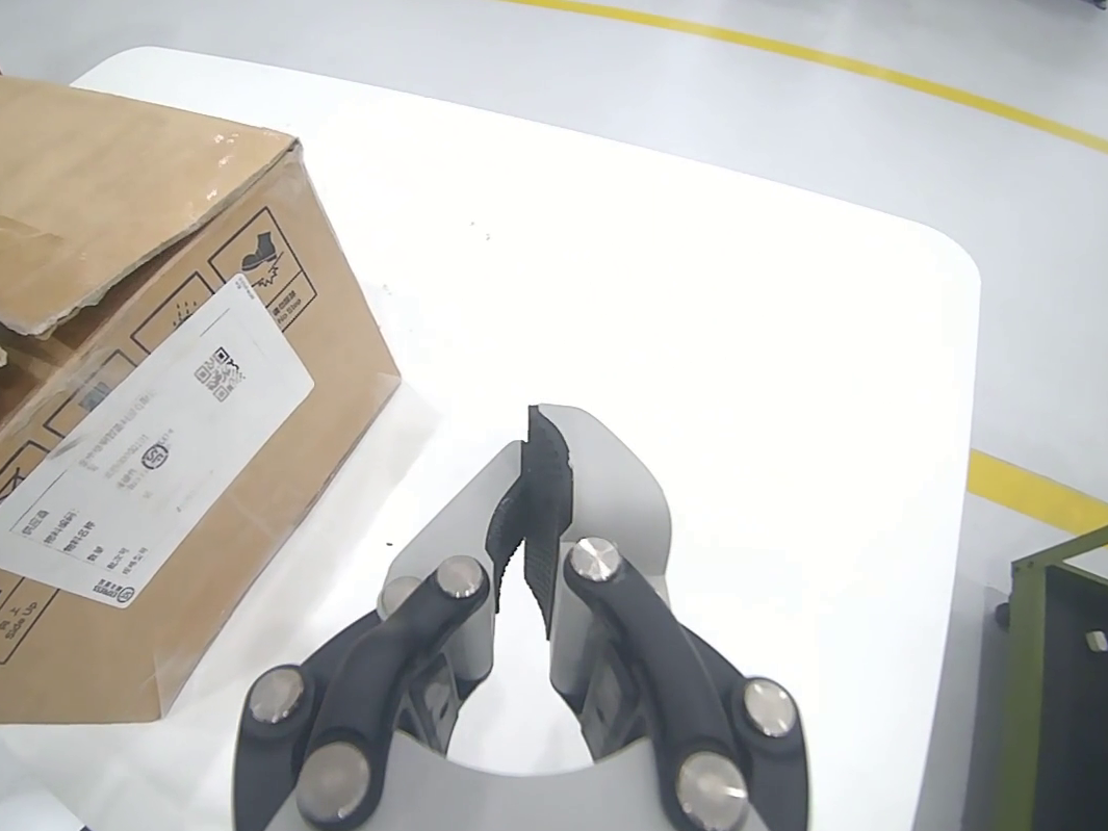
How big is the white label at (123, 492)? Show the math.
True span ~ 12.7 cm
Opposite edges: (39, 580), (279, 332)
Span in the image = sqrt((279 - 39)**2 + (580 - 332)**2) = 345 px
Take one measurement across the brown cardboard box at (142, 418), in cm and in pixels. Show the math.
True span ~ 28.7 cm
Opposite edges: (142, 103), (142, 720)
Span in the image = 720 - 103 = 617 px
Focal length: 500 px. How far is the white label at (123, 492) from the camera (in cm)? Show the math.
Distance = focal length * true span / span in the image = 500 * 12.7 / 345 = 18.4 cm
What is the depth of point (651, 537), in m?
0.105
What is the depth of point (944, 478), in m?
0.283
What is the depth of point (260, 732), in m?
0.067
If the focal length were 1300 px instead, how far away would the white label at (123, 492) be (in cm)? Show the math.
Distance = focal length * true span / span in the image = 1300 * 12.7 / 345 = 47.9 cm
